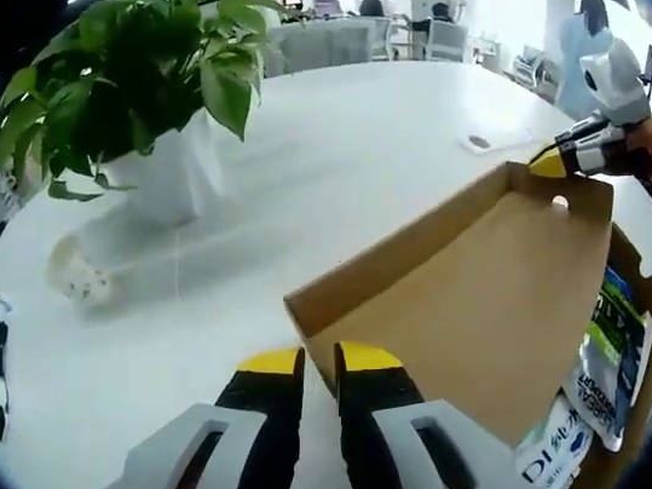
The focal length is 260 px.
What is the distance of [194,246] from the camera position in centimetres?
27.2

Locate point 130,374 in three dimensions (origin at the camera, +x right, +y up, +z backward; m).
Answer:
(-0.193, -0.134, -0.176)

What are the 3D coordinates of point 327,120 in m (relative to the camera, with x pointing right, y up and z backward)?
(0.004, 0.227, -0.433)

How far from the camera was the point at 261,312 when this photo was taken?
22.0cm

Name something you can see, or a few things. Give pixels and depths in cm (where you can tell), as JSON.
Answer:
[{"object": "shoe box", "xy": [639, 316]}, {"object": "raised cardboard lid", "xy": [484, 304], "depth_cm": 17.0}]

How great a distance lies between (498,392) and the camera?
0.121 meters

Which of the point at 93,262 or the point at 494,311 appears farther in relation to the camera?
the point at 93,262

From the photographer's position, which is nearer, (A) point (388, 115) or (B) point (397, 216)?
(B) point (397, 216)

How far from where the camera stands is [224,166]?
0.368m

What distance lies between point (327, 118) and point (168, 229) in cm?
33.7

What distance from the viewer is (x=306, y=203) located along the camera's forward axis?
300mm

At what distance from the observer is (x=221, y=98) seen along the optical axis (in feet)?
0.474

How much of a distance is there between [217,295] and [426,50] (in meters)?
3.141

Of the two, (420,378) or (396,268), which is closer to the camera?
(420,378)

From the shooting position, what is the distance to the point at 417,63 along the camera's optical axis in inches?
29.40

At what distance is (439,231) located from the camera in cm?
21.7

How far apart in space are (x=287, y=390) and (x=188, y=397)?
0.535ft

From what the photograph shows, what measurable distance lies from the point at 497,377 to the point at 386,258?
12.6 cm
